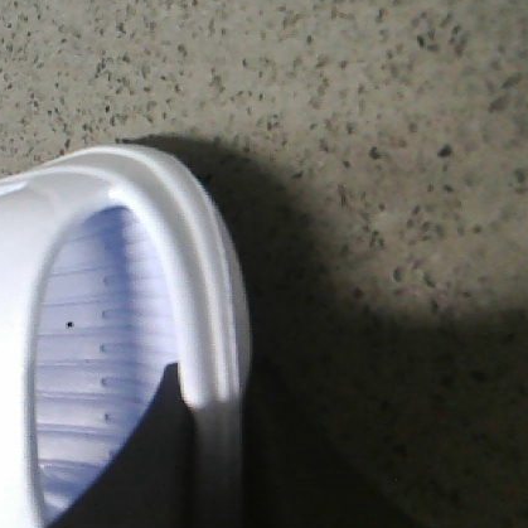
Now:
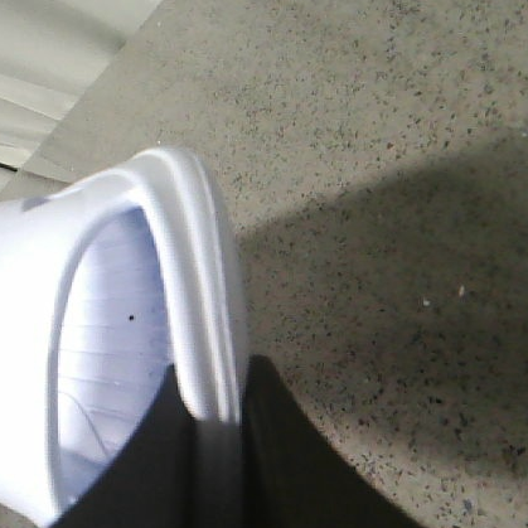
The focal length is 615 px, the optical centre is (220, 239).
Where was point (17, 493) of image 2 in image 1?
moved
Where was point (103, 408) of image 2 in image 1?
moved
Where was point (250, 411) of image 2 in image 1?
on the gripper
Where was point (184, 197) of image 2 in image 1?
moved
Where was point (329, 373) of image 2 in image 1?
[14, 134]
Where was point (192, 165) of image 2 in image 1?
moved
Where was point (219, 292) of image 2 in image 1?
moved
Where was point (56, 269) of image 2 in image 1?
moved
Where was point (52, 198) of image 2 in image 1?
moved
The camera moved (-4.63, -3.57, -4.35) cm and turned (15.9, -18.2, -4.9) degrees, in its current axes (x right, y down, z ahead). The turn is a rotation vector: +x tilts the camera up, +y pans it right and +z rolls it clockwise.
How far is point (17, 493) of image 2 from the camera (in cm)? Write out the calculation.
Match in image 1: it moved, so can't triangulate
Depth ≈ 12.5 cm
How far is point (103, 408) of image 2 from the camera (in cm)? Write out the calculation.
Match in image 1: it moved, so can't triangulate
Depth ≈ 15.8 cm
